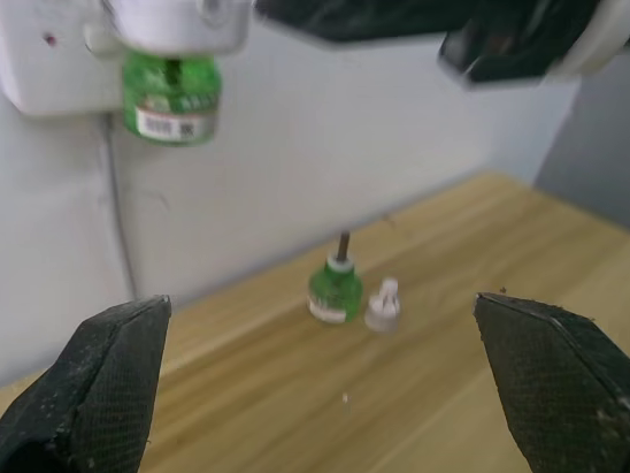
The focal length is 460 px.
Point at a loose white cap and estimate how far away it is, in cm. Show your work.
Position in the image: (382, 309)
Edges: (382, 281), (382, 332)
Size in pixels = 332 − 281 = 51 px
Real size ≈ 4.1 cm
Depth = focal length × real size ÷ size in pixels = 460 × 4.1 ÷ 51 = 37.0 cm
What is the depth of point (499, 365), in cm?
9.3
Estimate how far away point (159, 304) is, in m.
0.10
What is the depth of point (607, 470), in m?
0.06
